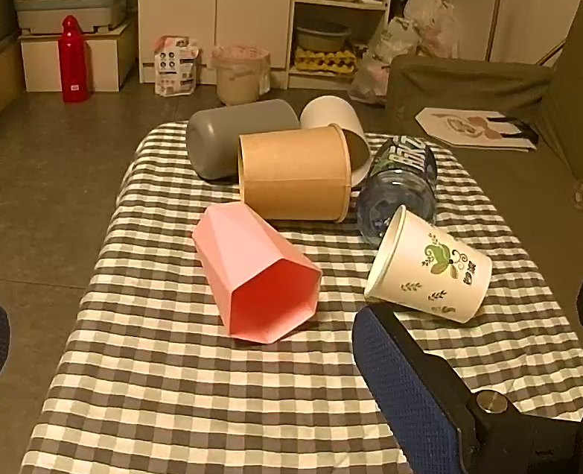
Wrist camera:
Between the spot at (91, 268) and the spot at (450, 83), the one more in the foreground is the spot at (91, 268).
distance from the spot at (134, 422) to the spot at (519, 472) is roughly 222 mm
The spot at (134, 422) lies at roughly 235 mm from the camera.
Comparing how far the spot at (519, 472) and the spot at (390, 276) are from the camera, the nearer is the spot at (519, 472).
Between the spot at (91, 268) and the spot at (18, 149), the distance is 723 mm.
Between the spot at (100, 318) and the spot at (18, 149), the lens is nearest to the spot at (100, 318).
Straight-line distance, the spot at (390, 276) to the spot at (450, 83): 1109 mm.
